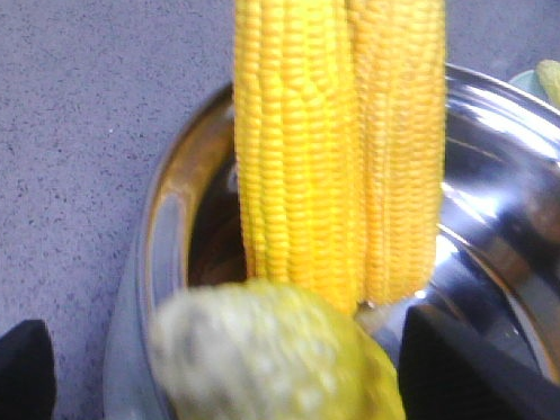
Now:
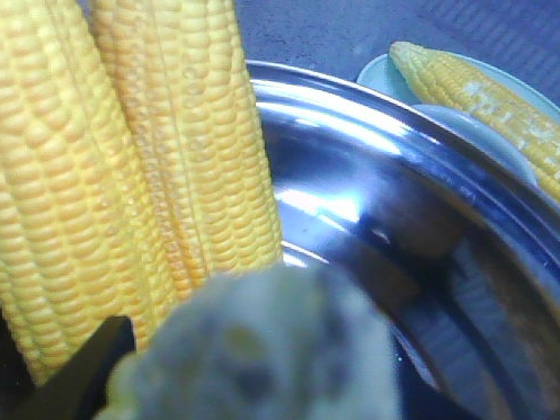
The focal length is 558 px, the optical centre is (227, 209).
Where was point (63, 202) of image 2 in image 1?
[313, 141]
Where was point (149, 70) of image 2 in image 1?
[378, 57]
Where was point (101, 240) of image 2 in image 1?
[329, 173]
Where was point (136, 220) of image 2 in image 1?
[351, 165]
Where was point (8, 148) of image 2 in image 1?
[288, 99]
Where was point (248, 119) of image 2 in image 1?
[440, 105]
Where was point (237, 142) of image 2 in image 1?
[429, 120]
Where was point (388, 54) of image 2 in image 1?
[535, 70]
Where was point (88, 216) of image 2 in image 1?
[325, 155]
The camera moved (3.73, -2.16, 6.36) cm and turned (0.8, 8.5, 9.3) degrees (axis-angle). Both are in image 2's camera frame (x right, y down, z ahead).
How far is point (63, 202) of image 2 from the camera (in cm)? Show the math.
Match in image 1: (313, 141)
Lens distortion: small
With the camera's turn undone = (313, 141) rotated by (-0.8, -8.5, -9.3) degrees = (219, 143)
Disparity in x = 219 - 63 = 156 px
Pixels from centre = 219 - 227 = -8 px
Depth = (focal length * move right - pixels from centre * move ahead) / disparity = (558 * 3.73 - (-8) * 6.36) / 156 = (2081.34 - (-50.88)) / 156 = 2132.22 / 156 = 13.7 cm
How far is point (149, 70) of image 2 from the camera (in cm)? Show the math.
Match in image 1: (378, 57)
Lens distortion: small
With the camera's turn undone = (378, 57) rotated by (-0.8, -8.5, -9.3) degrees = (267, 54)
Disparity in x = 267 - 149 = 118 px
Pixels from centre = 267 - 227 = 40 px
Depth = (focal length * move right - pixels from centre * move ahead) / disparity = (558 * 3.73 - 40 * 6.36) / 118 = (2081.34 - 254.4) / 118 = 1826.94 / 118 = 15.5 cm
